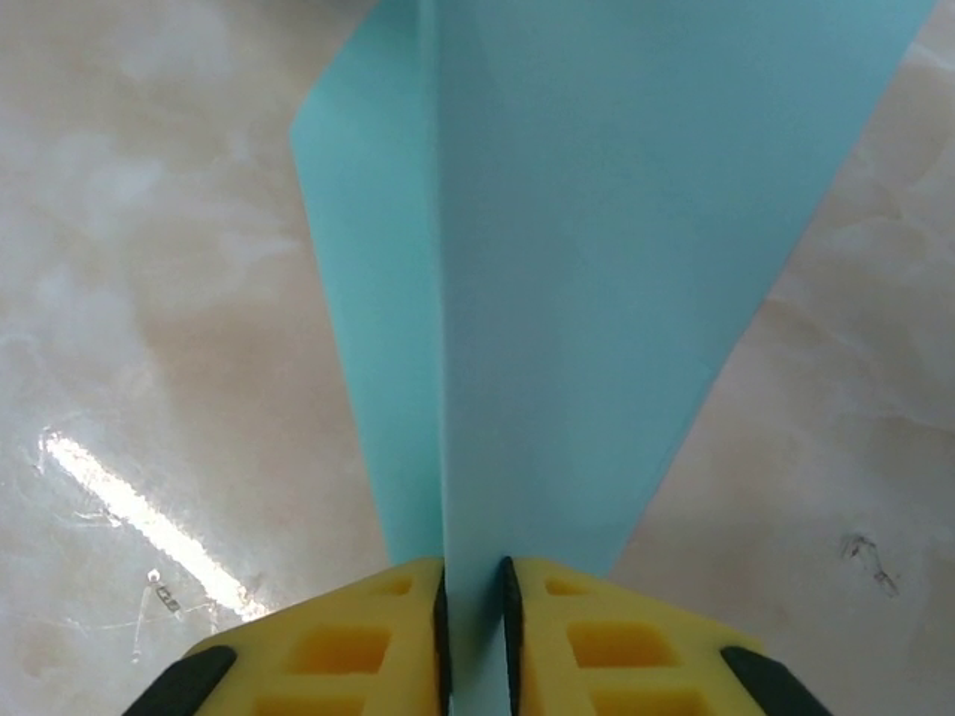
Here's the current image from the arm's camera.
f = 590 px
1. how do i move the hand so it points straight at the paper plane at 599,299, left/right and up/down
2.3 cm right and 3.4 cm up, then it's aligned.
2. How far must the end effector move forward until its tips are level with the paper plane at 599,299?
Estimated 3.9 cm.
